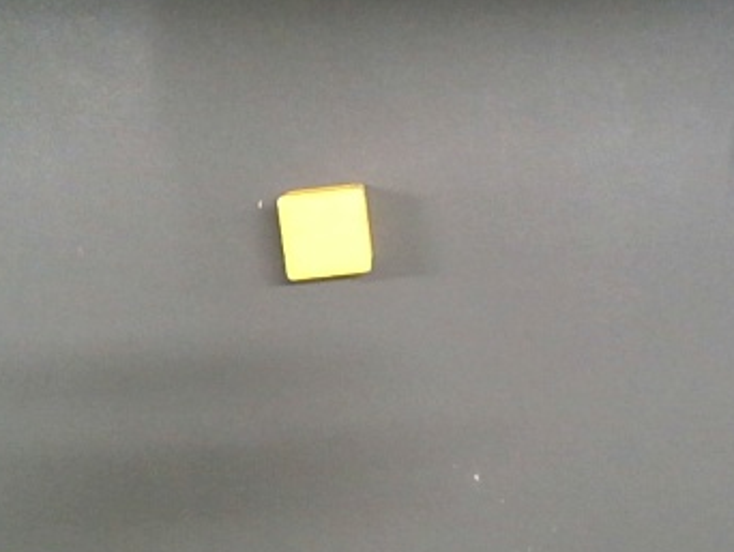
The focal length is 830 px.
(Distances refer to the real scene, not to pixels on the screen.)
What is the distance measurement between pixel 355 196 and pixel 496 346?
0.144 meters

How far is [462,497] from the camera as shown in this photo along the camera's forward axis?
0.567 meters

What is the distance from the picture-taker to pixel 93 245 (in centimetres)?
54.6

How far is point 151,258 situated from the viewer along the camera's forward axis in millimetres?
547

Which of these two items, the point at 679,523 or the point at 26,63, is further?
the point at 679,523

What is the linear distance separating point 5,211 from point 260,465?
0.236 metres

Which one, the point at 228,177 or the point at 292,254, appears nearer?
the point at 292,254

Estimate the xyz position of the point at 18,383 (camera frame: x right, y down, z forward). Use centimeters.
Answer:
(-23.5, 7.3, 56.1)

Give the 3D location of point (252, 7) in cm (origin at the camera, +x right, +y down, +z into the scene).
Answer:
(-7.1, -16.6, 52.2)

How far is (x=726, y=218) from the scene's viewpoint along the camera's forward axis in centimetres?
53.4

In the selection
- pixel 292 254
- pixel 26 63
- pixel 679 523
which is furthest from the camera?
pixel 679 523

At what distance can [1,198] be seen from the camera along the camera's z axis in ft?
1.780

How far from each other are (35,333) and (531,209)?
337 mm

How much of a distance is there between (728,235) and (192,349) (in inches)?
14.21

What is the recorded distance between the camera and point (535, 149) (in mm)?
531

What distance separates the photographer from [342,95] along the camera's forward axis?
0.529 meters

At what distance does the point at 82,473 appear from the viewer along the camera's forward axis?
0.570 meters

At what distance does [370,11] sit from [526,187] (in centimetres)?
14.8

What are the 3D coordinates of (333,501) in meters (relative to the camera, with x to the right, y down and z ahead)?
(-0.023, 0.156, 0.569)

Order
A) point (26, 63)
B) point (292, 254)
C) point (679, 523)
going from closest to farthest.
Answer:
point (292, 254)
point (26, 63)
point (679, 523)

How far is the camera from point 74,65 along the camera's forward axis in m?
0.530

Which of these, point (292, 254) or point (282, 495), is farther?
point (282, 495)

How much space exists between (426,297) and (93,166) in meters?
0.230
